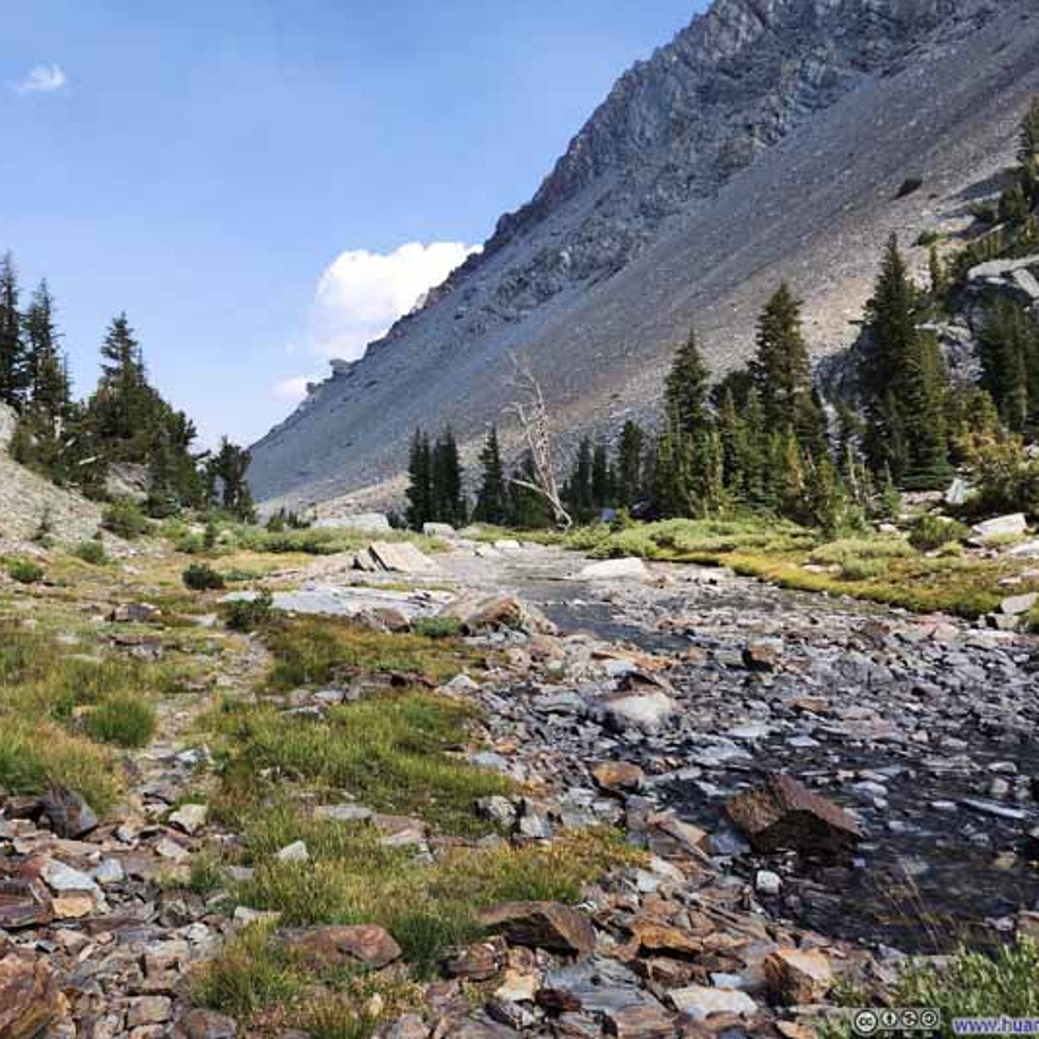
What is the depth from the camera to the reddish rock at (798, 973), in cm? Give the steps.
Edges: (762, 976), (835, 976)
Real span across the view ≈ 22.2 cm
Span in the image = 835 - 762 = 73 px
Focal length ≈ 1030 px
Depth = focal length × real span / span in the image = 1030 × 22.2 / 73 = 313.2 cm
